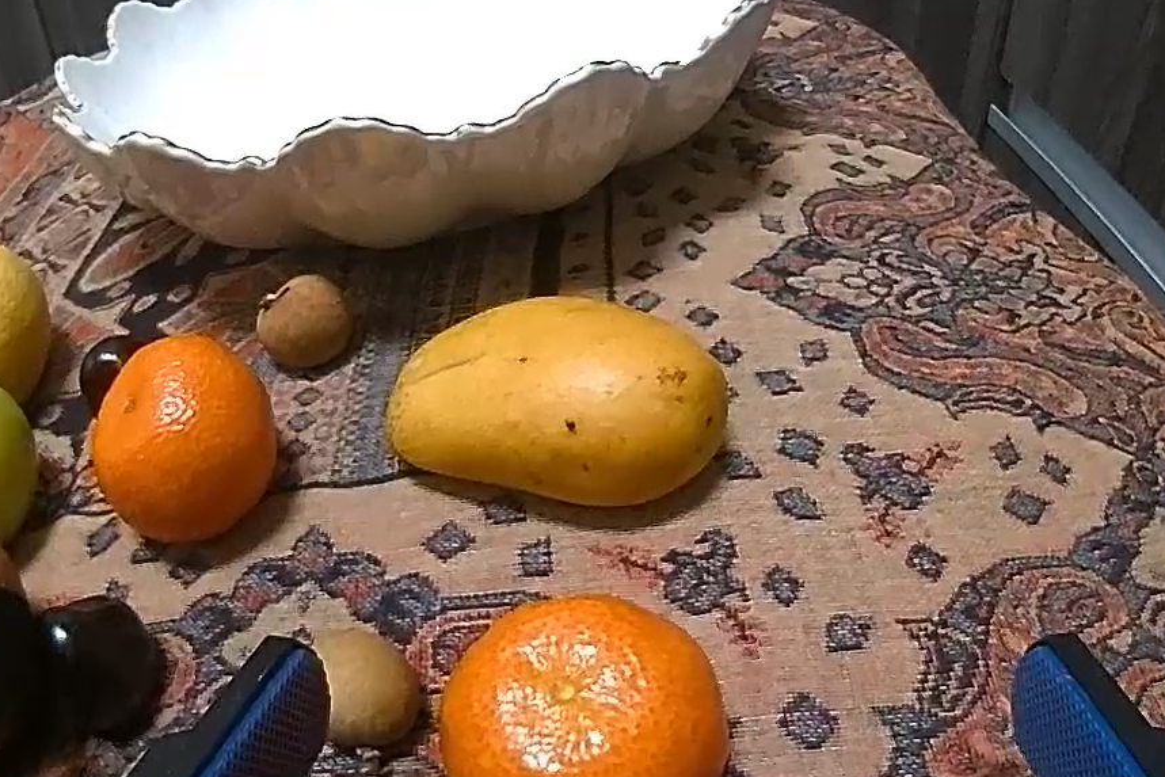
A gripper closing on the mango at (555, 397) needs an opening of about 4.4 centimeters.
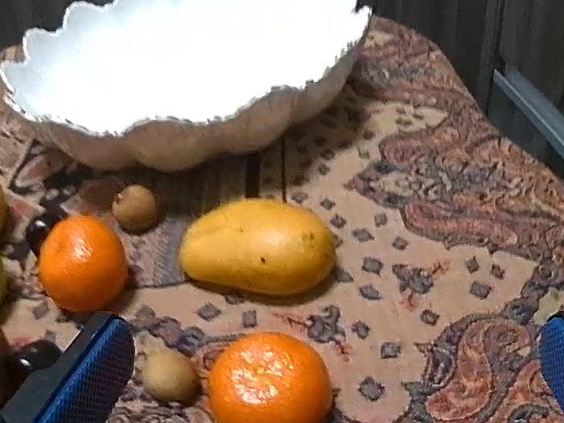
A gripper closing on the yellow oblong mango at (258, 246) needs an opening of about 4.5 centimeters.
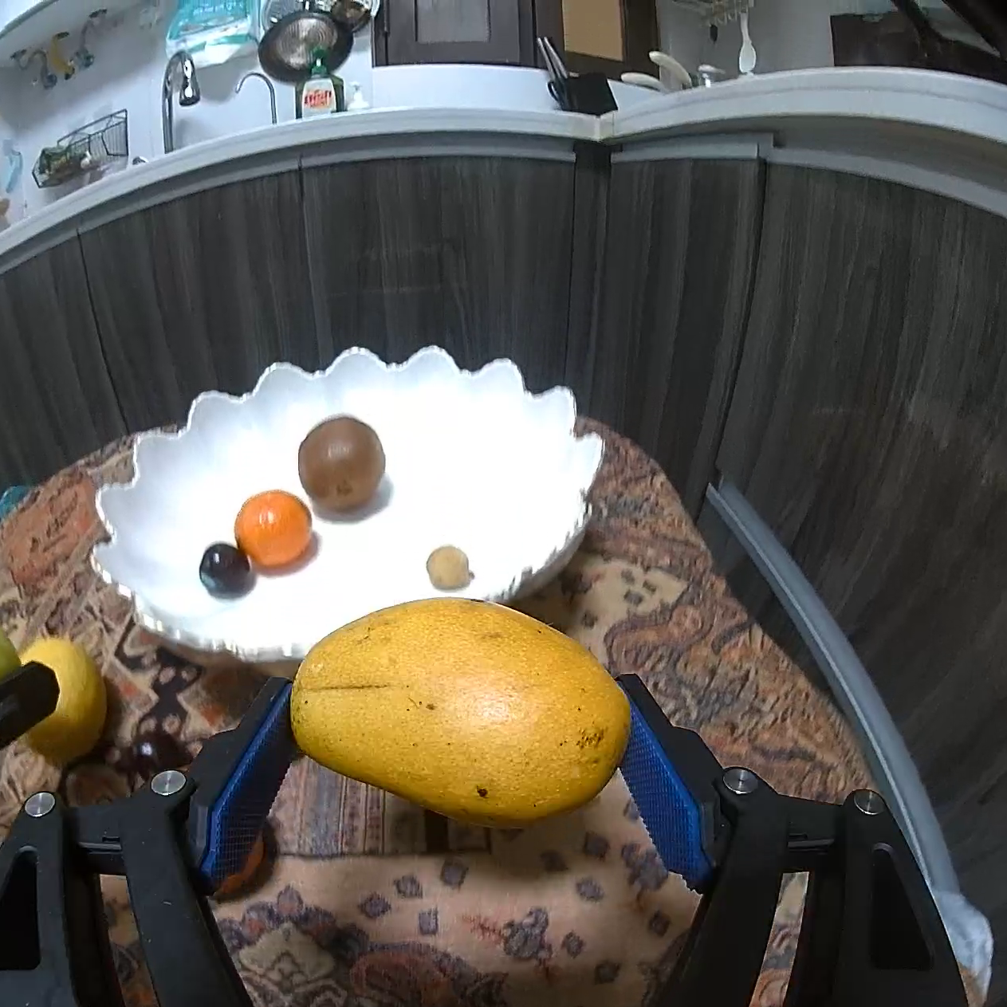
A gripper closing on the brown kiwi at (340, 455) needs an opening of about 5.3 centimeters.
